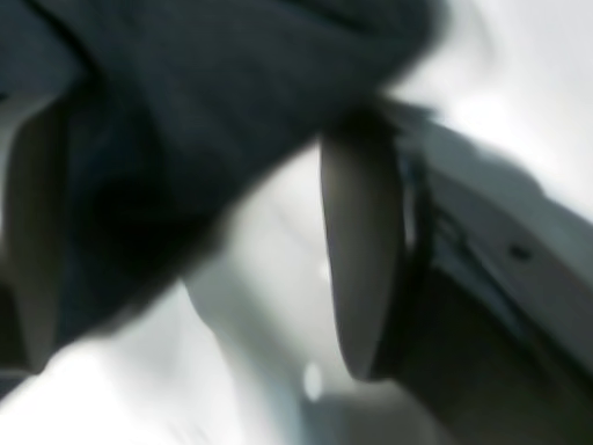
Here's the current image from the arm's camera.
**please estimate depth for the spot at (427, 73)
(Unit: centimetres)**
10.6 centimetres

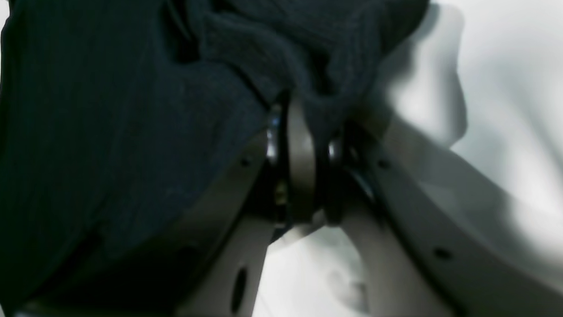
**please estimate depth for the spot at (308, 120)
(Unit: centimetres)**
9.7 centimetres

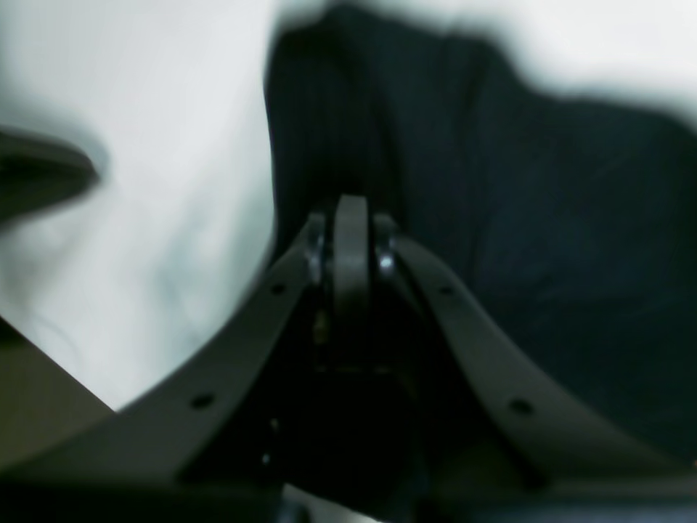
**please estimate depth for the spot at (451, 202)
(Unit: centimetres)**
16.2 centimetres

